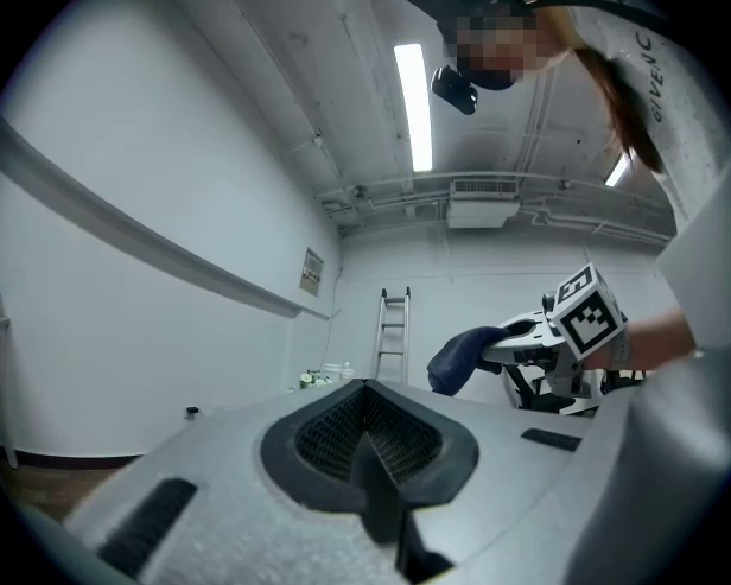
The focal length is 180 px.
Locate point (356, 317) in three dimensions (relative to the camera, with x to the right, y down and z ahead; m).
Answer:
(-0.132, 0.372, 2.650)

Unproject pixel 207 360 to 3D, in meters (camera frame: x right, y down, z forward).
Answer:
(-1.200, 0.514, 1.046)

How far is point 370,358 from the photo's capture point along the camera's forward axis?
2.365 meters

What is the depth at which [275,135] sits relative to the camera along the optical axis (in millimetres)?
1500

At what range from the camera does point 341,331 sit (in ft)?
8.581

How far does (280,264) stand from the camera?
5.696 ft

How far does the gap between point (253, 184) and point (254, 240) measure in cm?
52.9

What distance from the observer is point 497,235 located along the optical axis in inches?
102.00

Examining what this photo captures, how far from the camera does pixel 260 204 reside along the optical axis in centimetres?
143.8

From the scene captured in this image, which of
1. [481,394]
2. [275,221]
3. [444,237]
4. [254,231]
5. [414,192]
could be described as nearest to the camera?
[254,231]

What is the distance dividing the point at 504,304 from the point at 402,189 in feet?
7.387

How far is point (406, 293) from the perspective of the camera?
8.296 ft

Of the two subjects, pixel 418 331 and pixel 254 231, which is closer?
pixel 254 231

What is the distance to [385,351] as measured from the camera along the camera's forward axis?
2203 millimetres

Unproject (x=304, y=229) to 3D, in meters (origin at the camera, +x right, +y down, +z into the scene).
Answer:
(-0.772, -0.801, 2.142)

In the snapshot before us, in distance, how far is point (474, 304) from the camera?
7.692ft

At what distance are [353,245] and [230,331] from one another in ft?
7.907

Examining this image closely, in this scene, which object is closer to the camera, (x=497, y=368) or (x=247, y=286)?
(x=497, y=368)

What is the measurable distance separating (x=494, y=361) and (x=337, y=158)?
2.650 m

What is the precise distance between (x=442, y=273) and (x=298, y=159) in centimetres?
255.6

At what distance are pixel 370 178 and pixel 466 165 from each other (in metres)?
1.406

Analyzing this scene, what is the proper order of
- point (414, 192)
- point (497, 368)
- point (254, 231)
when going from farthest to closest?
point (414, 192), point (254, 231), point (497, 368)

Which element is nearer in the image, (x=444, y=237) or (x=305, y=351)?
(x=305, y=351)
